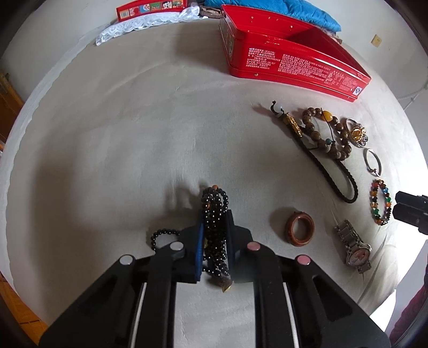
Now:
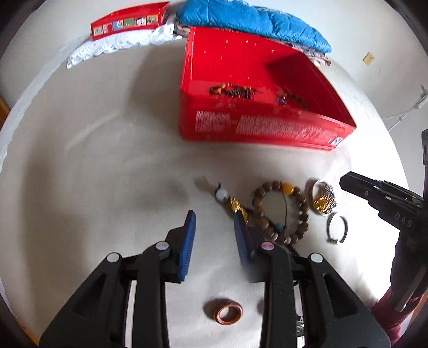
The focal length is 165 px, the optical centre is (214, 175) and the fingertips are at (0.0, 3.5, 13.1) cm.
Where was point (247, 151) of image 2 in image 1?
[289, 88]
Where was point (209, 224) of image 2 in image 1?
[270, 136]
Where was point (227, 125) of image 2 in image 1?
[272, 63]
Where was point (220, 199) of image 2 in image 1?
[277, 111]
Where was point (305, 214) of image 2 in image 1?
[345, 139]
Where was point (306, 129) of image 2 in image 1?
[332, 74]
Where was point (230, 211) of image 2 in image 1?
[285, 127]
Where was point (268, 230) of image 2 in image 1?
[322, 141]
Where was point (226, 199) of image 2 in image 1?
[283, 111]
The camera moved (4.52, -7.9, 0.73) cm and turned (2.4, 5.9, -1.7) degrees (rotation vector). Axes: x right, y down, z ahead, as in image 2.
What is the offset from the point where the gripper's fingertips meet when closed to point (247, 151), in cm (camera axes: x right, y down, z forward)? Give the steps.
In image 1: (289, 88)
Lens distortion: too large to triangulate
Depth by eye ≈ 19.1 cm
Right of the camera = (x − centre x) × depth / focal length = (247 − 214) × 19.1 / 165 = 3.8 cm
Down from the camera = (y − centre y) × depth / focal length = (151 − 175) × 19.1 / 165 = -2.8 cm
From the fingertips = (right, down, depth) − fingertips = (3.8, -2.8, 19.1) − (0.0, 3.5, 13.1) = (3.8, -6.3, 6.0) cm
Between the fingers? no
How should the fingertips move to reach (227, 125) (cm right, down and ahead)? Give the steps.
In image 1: (272, 63)
Lens distortion: too large to triangulate
Depth by eye ≈ 16.4 cm
Right of the camera ≈ 1.3 cm
Down from the camera ≈ -5.2 cm
From the fingertips = (right, down, depth) − fingertips = (1.3, -5.2, 16.4) − (0.0, 3.5, 13.1) = (1.3, -8.7, 3.3) cm
Between the fingers? no
